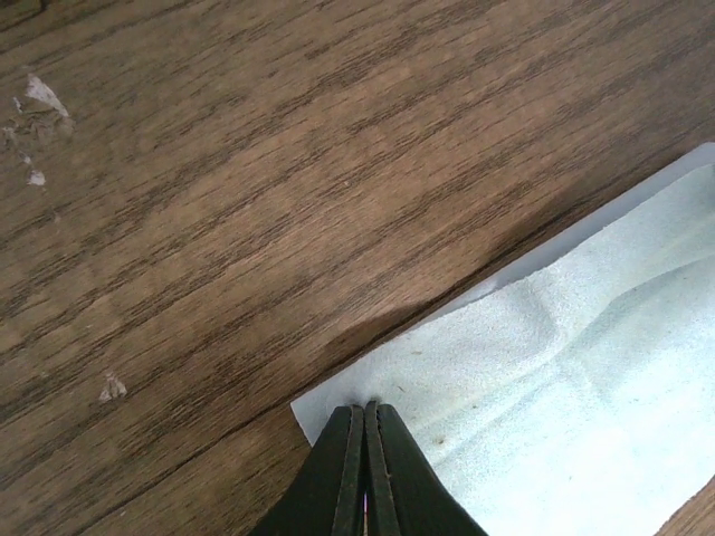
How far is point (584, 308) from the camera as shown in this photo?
0.363 feet

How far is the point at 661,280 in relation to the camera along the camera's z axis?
0.119 metres

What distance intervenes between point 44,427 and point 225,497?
0.040m

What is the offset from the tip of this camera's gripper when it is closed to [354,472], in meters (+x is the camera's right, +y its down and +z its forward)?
(-0.002, -0.004, -0.030)

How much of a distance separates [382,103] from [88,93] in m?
0.067

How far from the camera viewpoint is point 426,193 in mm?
110

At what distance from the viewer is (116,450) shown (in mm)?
92

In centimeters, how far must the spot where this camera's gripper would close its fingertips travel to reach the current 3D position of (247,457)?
2.7

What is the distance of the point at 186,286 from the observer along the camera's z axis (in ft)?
0.318

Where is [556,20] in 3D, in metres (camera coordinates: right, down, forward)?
(0.055, -0.070, 0.121)

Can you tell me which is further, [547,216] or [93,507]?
[547,216]

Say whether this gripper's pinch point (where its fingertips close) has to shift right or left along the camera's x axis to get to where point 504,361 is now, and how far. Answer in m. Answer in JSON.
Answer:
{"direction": "right", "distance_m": 0.034}

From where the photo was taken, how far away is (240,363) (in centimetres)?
9.8

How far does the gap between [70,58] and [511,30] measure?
10.8 cm

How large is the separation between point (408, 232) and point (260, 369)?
4.8cm

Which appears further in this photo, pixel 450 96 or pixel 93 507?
pixel 450 96

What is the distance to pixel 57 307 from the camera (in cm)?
9.1

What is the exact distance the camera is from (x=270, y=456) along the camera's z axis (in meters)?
0.099

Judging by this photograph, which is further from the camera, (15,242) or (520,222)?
(520,222)

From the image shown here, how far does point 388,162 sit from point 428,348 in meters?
0.046

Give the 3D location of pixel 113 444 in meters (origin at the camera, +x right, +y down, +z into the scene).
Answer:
(-0.053, 0.037, 0.092)

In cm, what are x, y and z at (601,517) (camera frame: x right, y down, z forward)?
(6.3, 6.5, 11.4)

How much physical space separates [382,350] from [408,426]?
0.019 metres

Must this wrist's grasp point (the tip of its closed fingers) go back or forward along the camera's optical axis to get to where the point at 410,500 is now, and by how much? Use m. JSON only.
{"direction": "back", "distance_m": 0.040}

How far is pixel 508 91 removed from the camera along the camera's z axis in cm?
11.7
